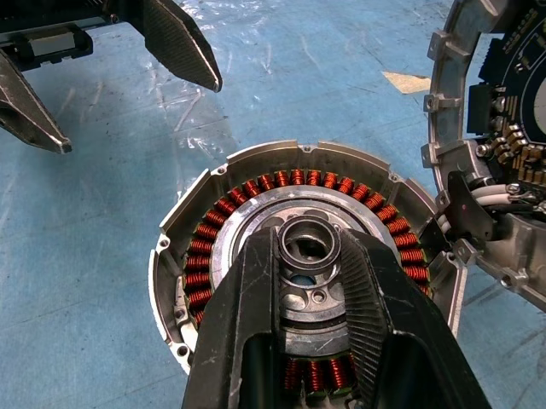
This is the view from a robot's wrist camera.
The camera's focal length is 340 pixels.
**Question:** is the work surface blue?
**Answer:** yes, it's a scuffed blue surface.

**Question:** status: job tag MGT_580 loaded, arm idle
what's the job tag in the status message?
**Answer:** MGT_580

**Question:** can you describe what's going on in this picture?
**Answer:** a black gripper is holding a metal ring over an open round metal housing with copper coils around the inside. another open metal part with electronics and pale cables sits on the right, and a second dark gripper reaches in at the top left. it's all on a scuffed blue surface.

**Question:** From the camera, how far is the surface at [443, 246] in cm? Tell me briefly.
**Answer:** I'd say 10.3 centimeters.

